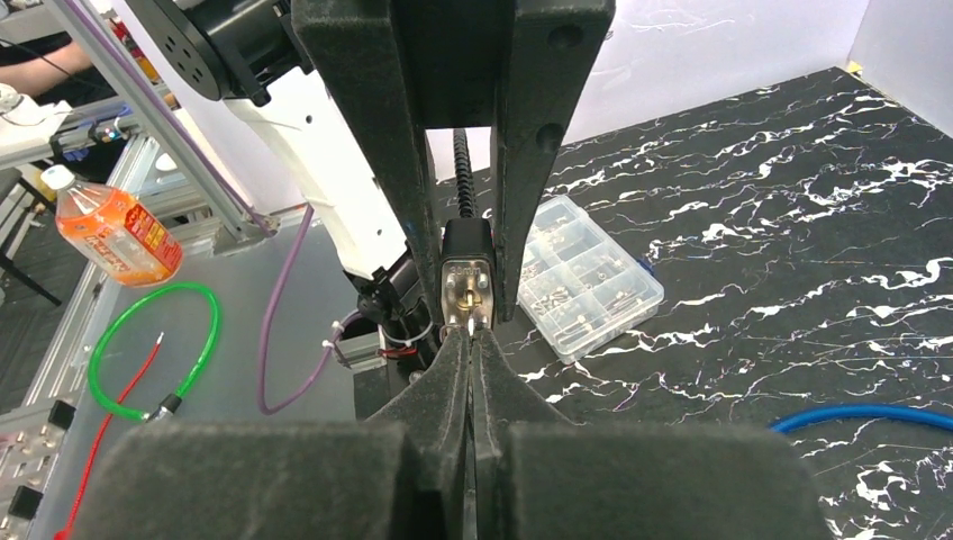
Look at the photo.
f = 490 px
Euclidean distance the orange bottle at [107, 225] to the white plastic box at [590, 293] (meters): 0.645
